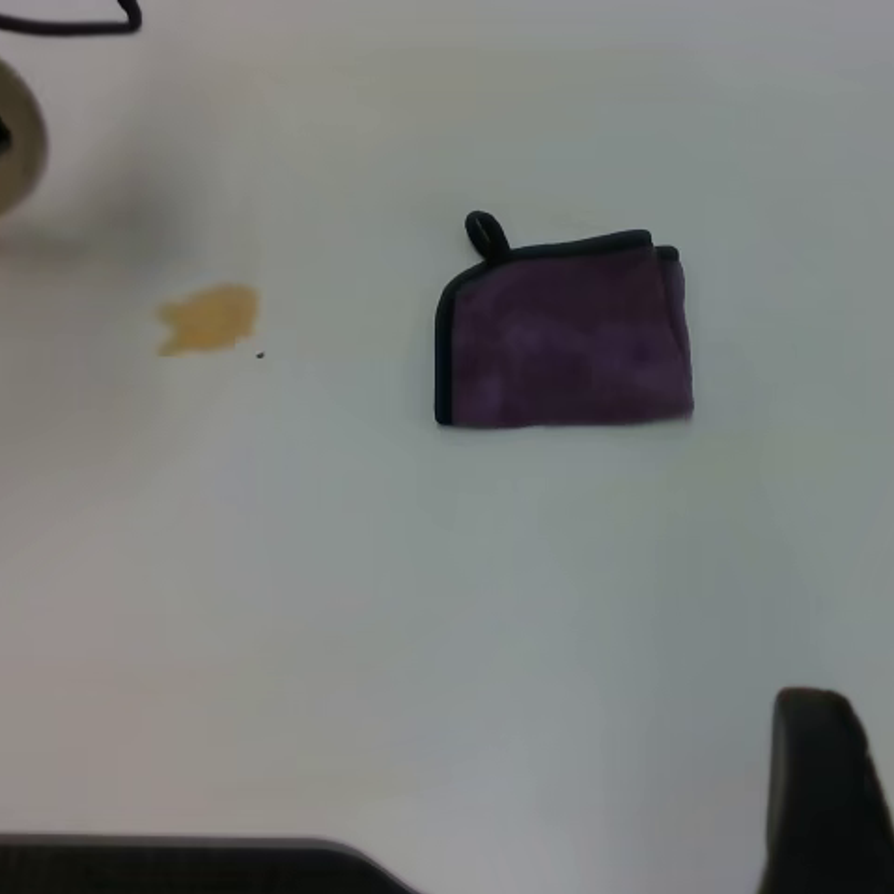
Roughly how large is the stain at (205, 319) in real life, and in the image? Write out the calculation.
Real span ~ 4.8 cm
Edges: (163, 324), (258, 313)
Span in the image = sqrt((258 - 163)**2 + (324 - 313)**2) = 96 px
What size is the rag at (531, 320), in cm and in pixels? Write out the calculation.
Real span ~ 12.8 cm
Edges: (435, 320), (685, 320)
Span in the image = 685 - 435 = 250 px
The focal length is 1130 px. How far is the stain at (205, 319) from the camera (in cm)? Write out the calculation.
Distance = focal length * real span / span in the image = 1130 * 4.8 / 96 = 56.5 cm
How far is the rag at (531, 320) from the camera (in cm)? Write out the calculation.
Distance = focal length * real span / span in the image = 1130 * 12.8 / 250 = 57.9 cm
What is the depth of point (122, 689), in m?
0.487
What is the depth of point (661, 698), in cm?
48.3
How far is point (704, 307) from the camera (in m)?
0.600
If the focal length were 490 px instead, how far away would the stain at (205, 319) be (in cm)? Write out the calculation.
Distance = focal length * real span / span in the image = 490 * 4.8 / 96 = 24.5 cm
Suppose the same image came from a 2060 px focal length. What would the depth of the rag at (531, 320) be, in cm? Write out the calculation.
Distance = focal length * real span / span in the image = 2060 * 12.8 / 250 = 105.5 cm
